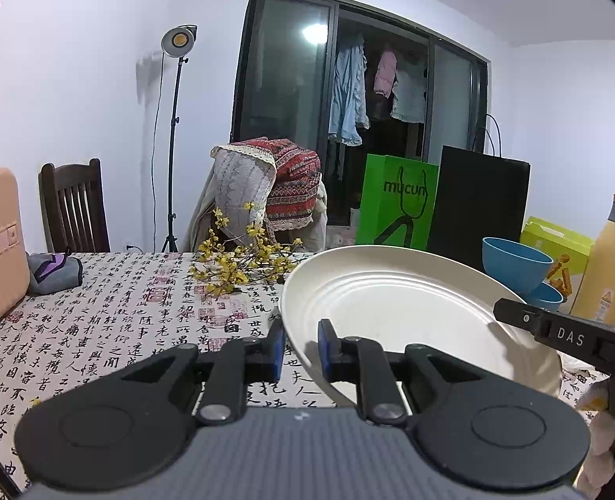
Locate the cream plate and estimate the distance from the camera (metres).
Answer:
(393, 307), 0.219 metres

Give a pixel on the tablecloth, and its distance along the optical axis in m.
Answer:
(109, 326), 0.358 m

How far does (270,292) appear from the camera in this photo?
21.49 inches

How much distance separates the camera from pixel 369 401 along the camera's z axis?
64mm

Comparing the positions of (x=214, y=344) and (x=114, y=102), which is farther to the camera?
(x=114, y=102)

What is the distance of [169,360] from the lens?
0.269 ft

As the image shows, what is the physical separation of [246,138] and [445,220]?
5.432ft

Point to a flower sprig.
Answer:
(243,263)

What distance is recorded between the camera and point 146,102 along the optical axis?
1.480 m

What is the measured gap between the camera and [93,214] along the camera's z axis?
94.6 centimetres

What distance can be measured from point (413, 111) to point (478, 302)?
3343 mm

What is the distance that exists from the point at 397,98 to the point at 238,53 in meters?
1.938

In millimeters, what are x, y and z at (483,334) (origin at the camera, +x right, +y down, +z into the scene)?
(142, 67, 199)

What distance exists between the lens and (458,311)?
0.733 ft

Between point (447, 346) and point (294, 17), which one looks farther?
point (294, 17)

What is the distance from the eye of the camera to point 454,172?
0.694m

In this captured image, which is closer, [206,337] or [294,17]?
[206,337]

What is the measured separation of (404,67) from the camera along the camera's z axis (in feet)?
8.813

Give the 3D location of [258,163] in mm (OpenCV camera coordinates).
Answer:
(-191, -340, 1111)

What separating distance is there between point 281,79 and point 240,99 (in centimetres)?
35.8
